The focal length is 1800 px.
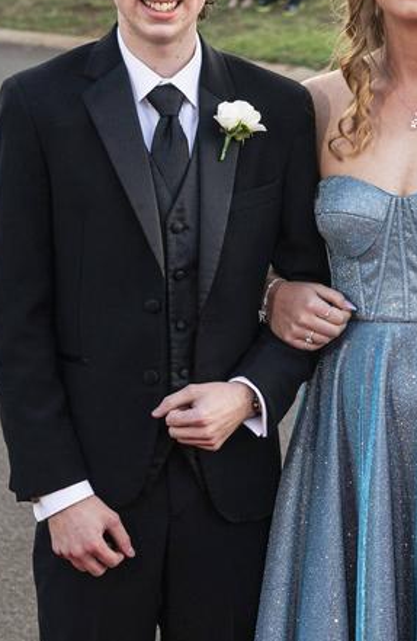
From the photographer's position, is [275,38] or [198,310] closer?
[198,310]

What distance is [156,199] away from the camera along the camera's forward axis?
3.26m

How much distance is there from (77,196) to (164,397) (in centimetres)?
40

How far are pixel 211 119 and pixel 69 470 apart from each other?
688mm

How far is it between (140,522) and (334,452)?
0.42 meters

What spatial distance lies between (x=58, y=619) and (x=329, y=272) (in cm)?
85

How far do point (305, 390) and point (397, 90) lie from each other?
2.00 ft

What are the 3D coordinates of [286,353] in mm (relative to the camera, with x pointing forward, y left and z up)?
(3396, -148, -63)

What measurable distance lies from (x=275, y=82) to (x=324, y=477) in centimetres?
76

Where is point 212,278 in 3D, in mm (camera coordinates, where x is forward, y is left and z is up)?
(3302, -8, 76)

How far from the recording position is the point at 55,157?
3.23m

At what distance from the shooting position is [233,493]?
336cm

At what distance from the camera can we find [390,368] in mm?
3416

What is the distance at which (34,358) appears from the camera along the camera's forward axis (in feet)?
10.7

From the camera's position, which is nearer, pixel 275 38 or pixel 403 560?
pixel 403 560

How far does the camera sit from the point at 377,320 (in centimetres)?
344

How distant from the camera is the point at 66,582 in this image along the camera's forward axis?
10.9 feet

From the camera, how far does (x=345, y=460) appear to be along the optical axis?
3.47 metres

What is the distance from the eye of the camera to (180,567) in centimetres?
334

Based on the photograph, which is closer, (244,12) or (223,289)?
(223,289)

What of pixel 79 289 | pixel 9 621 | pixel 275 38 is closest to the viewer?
pixel 79 289

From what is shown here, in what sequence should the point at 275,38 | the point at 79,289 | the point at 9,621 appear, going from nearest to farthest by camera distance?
the point at 79,289, the point at 9,621, the point at 275,38

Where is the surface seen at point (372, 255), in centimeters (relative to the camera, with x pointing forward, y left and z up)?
(341, -31, 12)
